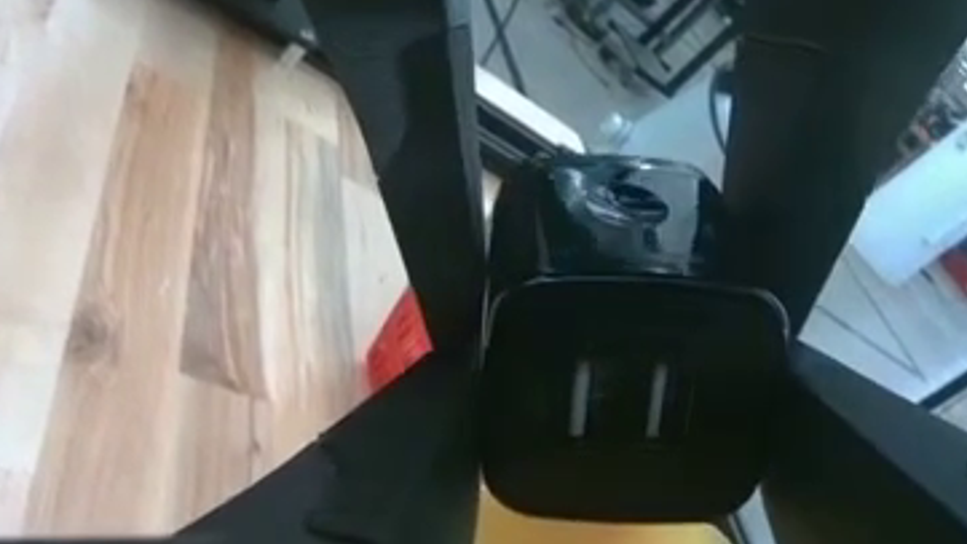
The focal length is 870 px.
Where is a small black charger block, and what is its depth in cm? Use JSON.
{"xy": [636, 349], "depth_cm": 9.2}
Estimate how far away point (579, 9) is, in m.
4.609
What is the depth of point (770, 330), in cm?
9.2
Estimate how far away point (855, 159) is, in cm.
10.2
